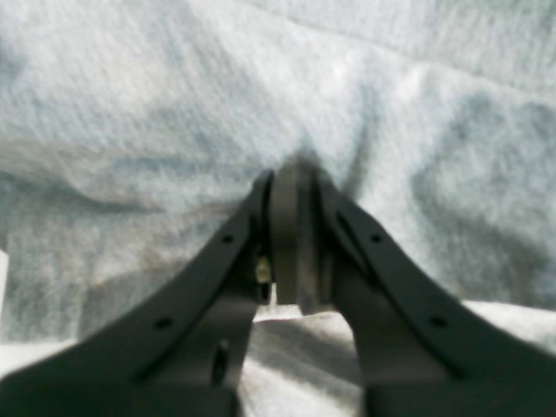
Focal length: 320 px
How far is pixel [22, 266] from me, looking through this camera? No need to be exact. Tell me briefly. Pixel [22, 266] appears at a camera distance of 5 inches.
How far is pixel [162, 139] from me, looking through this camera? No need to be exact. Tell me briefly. Pixel [162, 139] appears at a camera distance of 5 inches.
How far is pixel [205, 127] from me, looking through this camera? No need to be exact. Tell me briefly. Pixel [205, 127] appears at a camera distance of 5 inches.
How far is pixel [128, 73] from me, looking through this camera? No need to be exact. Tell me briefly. Pixel [128, 73] appears at a camera distance of 5 inches.
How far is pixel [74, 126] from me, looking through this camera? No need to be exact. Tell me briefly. Pixel [74, 126] appears at a camera distance of 5 inches.
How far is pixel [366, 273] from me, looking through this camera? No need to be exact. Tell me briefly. Pixel [366, 273] appears at a camera distance of 3 inches.
